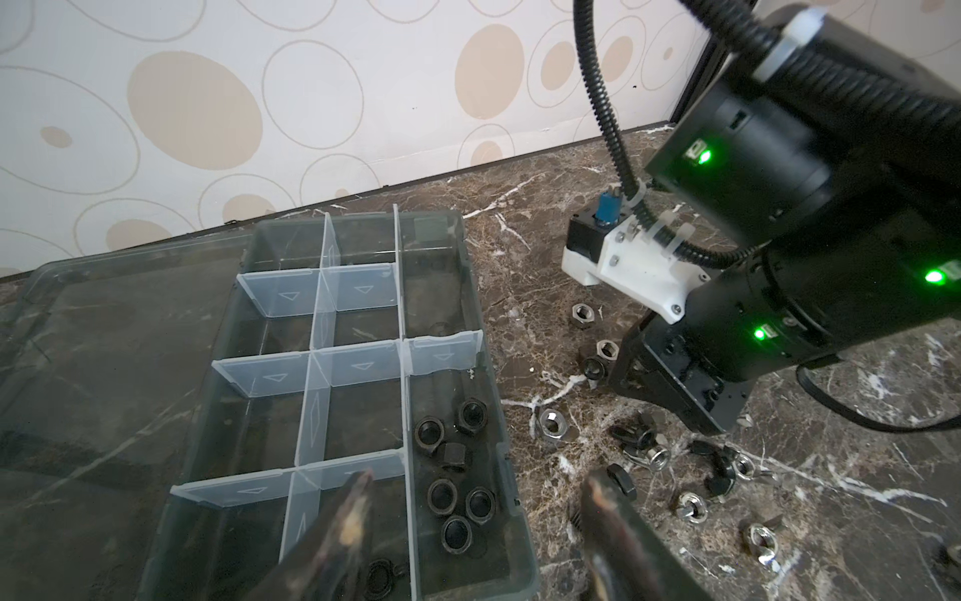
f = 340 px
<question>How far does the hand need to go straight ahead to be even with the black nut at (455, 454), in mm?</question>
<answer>about 101 mm</answer>
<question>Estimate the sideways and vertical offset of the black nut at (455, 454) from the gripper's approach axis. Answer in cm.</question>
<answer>left by 1.5 cm; down by 10.8 cm</answer>
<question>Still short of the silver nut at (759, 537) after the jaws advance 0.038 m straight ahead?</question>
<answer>yes</answer>
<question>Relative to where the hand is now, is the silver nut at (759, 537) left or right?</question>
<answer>right</answer>
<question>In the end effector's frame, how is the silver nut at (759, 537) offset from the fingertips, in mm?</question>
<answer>right by 201 mm; down by 162 mm; forward by 79 mm</answer>
